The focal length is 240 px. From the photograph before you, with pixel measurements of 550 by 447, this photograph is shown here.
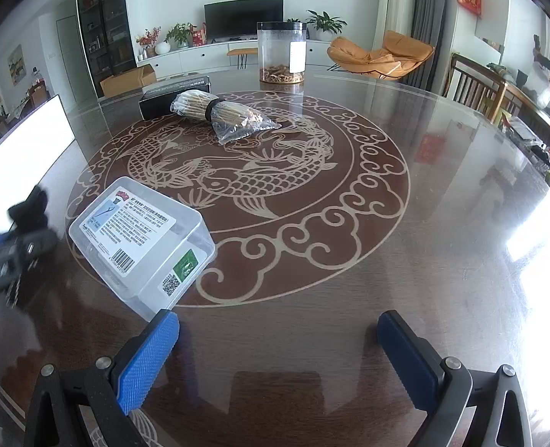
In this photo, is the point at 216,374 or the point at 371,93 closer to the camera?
the point at 216,374

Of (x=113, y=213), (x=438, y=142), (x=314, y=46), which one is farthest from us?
(x=314, y=46)

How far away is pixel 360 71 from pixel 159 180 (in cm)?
184.2

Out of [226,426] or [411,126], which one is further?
[411,126]

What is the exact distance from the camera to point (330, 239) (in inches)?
5.67

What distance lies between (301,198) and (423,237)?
94 millimetres

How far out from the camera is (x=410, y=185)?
0.181m

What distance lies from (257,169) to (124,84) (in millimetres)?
2970

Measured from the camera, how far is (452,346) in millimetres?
94

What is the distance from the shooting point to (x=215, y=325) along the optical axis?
0.360 ft

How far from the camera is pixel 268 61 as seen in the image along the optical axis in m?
0.347

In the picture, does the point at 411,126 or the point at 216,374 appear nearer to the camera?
the point at 216,374

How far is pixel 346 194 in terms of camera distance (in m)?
0.171

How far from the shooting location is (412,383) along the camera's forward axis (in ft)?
0.205

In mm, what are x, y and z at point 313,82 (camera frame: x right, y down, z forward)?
(69, -256, 371)

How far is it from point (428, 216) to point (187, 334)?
0.185 meters

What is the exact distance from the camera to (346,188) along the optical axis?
0.176 meters

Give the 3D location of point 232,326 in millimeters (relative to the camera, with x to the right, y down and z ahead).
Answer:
(-21, 51, 109)

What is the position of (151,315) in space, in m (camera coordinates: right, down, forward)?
(-0.063, 0.045, 0.102)

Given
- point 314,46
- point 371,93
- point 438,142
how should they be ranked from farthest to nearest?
point 314,46 → point 371,93 → point 438,142

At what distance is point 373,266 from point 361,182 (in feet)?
0.256

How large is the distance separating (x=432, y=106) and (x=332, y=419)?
52.0 centimetres

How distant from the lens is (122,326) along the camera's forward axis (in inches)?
4.15
